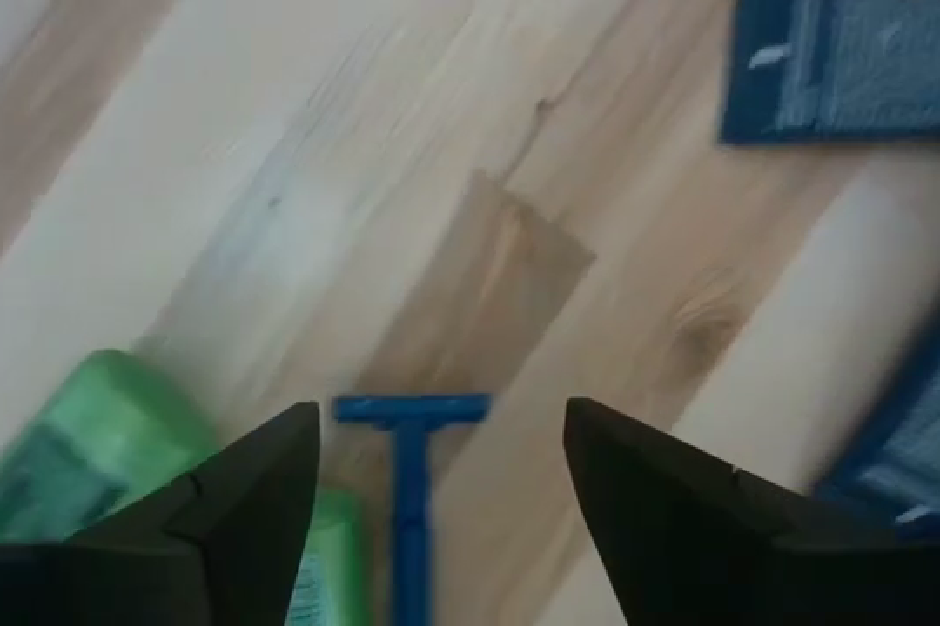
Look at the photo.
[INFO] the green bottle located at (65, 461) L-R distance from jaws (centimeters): left 8
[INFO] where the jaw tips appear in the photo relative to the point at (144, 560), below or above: above
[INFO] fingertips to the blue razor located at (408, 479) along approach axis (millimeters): 24
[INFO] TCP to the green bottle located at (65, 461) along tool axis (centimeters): 1
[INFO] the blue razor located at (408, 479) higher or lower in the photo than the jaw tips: lower
